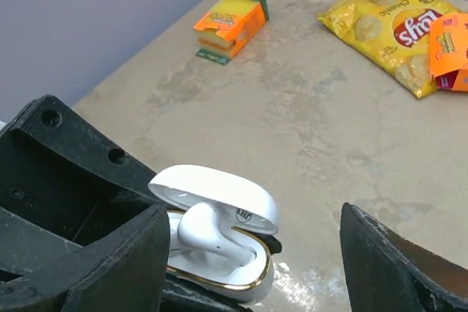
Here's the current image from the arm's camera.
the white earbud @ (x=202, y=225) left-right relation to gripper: left
